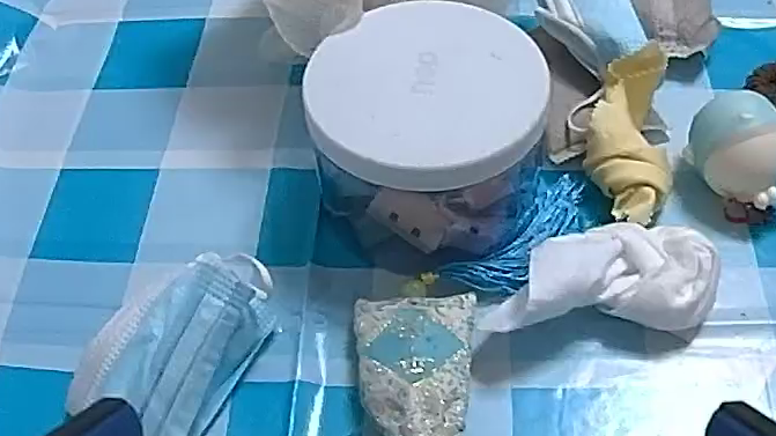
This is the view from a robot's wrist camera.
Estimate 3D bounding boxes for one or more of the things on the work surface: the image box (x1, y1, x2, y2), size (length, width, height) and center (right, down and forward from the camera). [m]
- plastic jar with white lid: [302, 1, 549, 269]; [0.094, 0.090, 0.070]; [0.017, -0.030, 0.362] m
- crumpled white cloth: [476, 222, 719, 337]; [0.095, 0.041, 0.036]; [0.082, 0.029, 0.332] m
- yellow plush toy: [584, 43, 672, 226]; [0.079, 0.035, 0.042]; [0.107, -0.033, 0.375] m

